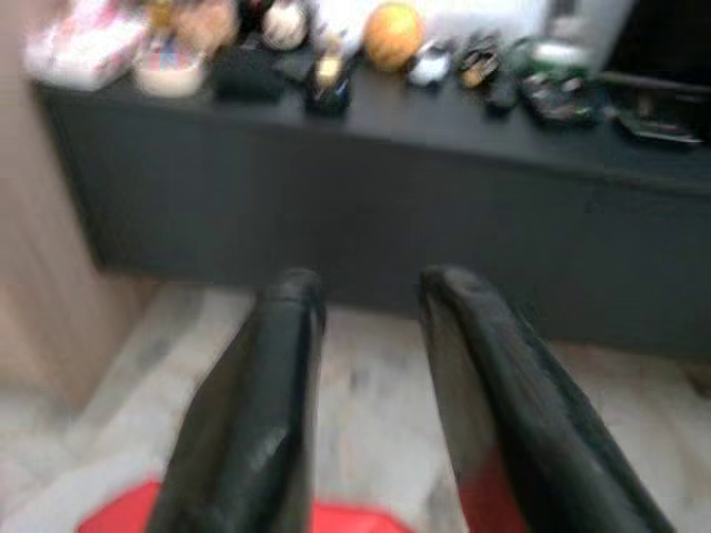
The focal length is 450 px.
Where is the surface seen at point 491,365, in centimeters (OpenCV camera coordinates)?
(1.9, 1.4, 6.4)

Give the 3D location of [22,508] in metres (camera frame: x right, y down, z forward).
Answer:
(-0.529, 0.388, 0.715)

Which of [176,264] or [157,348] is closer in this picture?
[176,264]

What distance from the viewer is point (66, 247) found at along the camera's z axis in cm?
72.3

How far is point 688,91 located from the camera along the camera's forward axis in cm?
78.1

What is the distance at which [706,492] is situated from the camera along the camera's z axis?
847 millimetres

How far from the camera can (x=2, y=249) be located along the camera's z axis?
1.963 feet

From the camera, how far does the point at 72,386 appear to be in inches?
31.54

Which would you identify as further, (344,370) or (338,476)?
(344,370)

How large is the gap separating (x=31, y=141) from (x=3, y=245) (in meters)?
0.15

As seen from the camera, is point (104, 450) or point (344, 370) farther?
point (344, 370)

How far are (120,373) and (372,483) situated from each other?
1.791ft

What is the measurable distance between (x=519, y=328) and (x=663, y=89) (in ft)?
3.09

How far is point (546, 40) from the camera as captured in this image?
84.3cm

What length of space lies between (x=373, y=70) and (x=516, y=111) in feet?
0.85

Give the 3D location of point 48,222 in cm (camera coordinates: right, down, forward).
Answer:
(-46.5, -6.3, 67.5)

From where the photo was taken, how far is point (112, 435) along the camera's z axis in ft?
2.66

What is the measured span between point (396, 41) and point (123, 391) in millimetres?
839

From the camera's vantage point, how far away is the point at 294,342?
6.6 cm

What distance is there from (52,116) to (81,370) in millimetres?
456

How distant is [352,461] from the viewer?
0.83 m
